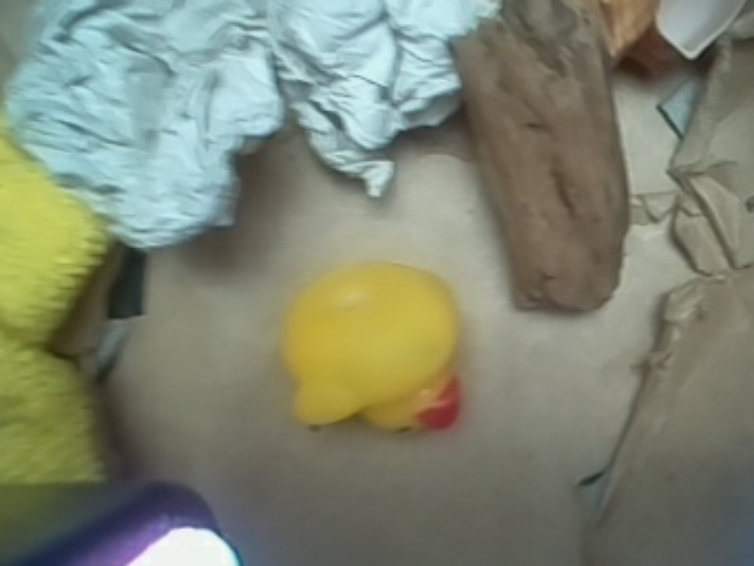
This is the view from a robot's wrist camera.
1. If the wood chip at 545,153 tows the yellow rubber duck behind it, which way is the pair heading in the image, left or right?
right
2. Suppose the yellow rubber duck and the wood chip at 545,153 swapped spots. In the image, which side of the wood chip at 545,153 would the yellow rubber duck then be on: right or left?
right
